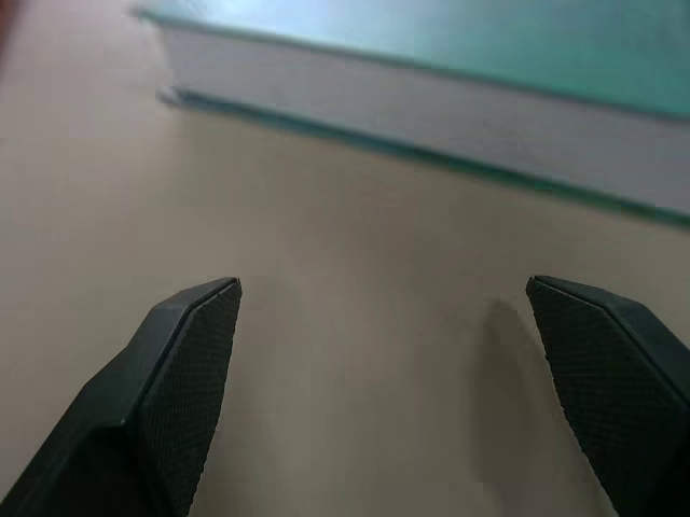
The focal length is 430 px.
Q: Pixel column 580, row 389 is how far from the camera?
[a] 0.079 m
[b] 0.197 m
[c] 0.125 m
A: [a]
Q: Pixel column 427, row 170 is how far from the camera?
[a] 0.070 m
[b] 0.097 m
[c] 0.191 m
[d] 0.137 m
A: [d]
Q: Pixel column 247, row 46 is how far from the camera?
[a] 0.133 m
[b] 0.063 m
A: [a]
